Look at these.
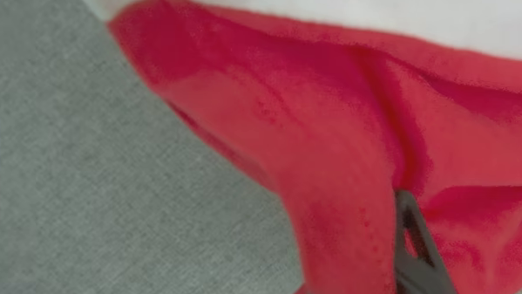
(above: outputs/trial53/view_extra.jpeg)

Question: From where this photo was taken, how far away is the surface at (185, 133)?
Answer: roughly 19.1 cm

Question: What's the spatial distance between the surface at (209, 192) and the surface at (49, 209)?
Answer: roughly 6.3 cm

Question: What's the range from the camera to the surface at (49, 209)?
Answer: roughly 19.8 cm

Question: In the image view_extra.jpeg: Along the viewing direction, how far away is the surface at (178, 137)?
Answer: roughly 19.2 cm

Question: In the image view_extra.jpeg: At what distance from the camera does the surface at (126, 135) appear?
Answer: roughly 19.4 cm

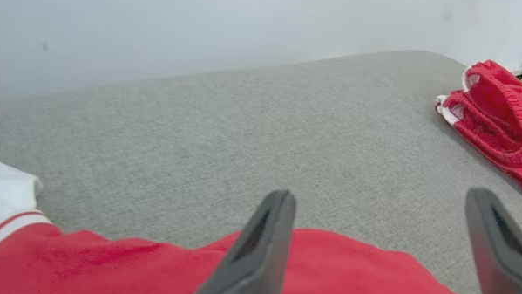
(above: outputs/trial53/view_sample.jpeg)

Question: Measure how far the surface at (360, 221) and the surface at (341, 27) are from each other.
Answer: roughly 56.3 cm

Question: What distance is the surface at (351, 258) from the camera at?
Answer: roughly 19.0 cm

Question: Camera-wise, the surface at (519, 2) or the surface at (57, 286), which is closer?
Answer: the surface at (57, 286)

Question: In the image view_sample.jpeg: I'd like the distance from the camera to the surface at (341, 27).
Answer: roughly 76.0 cm

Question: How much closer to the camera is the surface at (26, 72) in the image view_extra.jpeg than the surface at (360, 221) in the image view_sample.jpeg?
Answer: 7.1 cm

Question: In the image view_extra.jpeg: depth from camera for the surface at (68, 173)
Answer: roughly 19.7 cm

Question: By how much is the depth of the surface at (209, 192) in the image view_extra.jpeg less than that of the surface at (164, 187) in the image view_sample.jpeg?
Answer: 8.2 cm

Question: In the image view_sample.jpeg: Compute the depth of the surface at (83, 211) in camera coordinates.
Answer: roughly 25.3 cm

